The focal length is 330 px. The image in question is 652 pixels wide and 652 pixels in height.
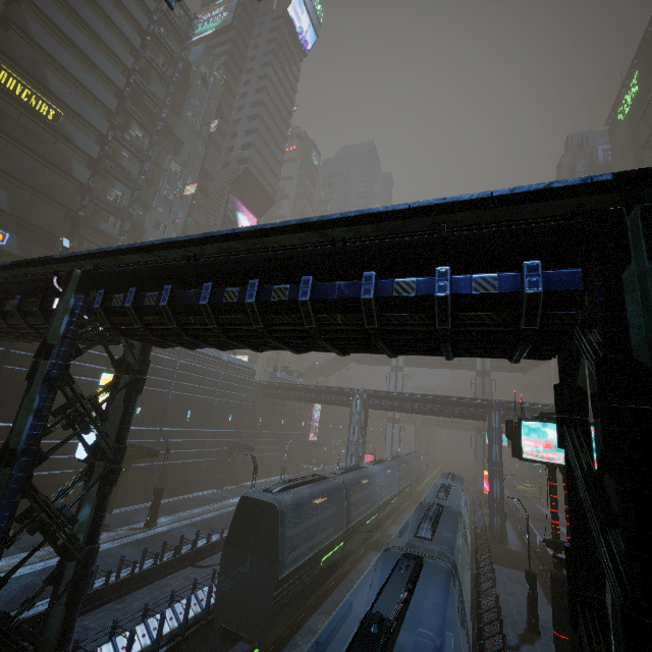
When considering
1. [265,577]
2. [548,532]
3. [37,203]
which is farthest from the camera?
[548,532]

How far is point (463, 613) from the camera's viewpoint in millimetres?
12156

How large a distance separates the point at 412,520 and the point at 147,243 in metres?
39.2

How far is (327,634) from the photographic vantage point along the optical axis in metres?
6.36

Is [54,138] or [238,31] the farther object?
[238,31]

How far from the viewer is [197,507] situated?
27.3m

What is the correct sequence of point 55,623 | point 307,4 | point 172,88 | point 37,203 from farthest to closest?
point 307,4
point 172,88
point 37,203
point 55,623

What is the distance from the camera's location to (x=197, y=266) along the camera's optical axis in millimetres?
7996

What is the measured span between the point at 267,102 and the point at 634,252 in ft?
217

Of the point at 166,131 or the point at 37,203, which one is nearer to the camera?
the point at 37,203

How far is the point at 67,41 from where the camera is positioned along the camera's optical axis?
99.6 feet

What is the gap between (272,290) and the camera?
7.18 metres

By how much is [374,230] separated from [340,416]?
64207 millimetres

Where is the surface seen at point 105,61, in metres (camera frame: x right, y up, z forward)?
(-22.41, 26.86, 33.12)

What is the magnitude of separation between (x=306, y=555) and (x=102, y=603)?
874 cm

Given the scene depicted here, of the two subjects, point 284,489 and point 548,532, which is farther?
point 548,532

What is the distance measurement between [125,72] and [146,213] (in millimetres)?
15870

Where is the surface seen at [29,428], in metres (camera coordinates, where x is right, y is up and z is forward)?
(-8.17, -2.82, 8.97)

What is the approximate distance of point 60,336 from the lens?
382 inches

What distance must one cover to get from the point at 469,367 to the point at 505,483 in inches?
1268

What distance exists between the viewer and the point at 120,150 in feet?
124

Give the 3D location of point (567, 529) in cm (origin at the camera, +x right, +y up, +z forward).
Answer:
(802, -674, 1080)

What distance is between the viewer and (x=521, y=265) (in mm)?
5508
